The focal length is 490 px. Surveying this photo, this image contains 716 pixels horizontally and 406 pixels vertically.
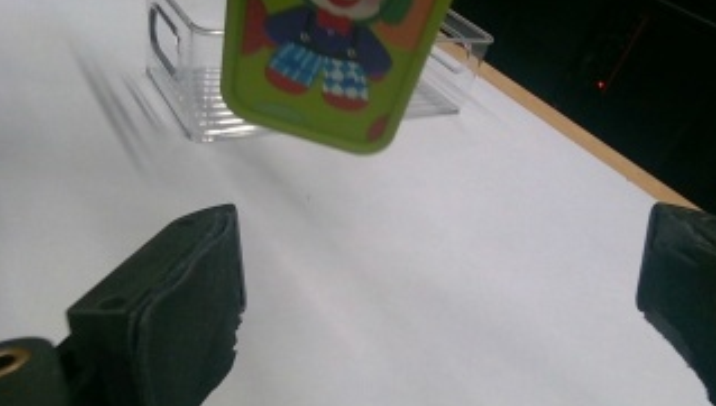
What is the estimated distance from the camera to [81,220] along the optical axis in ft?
0.794

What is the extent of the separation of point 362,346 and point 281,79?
12.3cm

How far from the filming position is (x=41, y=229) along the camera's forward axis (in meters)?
0.233

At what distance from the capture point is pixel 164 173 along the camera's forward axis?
11.13 inches

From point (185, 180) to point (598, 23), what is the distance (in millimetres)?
1597

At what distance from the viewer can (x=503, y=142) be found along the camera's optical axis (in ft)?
1.402

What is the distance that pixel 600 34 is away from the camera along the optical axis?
5.360ft

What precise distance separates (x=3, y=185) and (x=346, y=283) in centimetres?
17.2

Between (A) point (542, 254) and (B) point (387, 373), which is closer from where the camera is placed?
(B) point (387, 373)

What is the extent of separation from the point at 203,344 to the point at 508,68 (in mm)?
1628

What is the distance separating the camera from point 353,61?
18.3 centimetres

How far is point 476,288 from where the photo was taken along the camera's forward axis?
10.79 inches

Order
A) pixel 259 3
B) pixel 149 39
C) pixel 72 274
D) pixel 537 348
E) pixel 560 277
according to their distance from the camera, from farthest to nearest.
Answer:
pixel 149 39
pixel 560 277
pixel 537 348
pixel 72 274
pixel 259 3

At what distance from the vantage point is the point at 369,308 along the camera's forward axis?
244mm

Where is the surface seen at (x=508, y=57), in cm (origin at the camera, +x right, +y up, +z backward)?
(48.6, 47.0, -152.7)

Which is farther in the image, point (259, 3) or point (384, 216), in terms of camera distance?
point (384, 216)

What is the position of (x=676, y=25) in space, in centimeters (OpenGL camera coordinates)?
(66.6, 37.1, -95.5)

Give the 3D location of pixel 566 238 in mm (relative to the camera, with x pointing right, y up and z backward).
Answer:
(149, -26, -336)

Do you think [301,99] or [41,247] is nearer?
[301,99]

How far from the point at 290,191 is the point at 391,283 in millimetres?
86

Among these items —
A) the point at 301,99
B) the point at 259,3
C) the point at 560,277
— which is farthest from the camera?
the point at 560,277

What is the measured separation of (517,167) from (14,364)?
386 mm

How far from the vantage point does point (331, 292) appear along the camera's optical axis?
0.806 feet
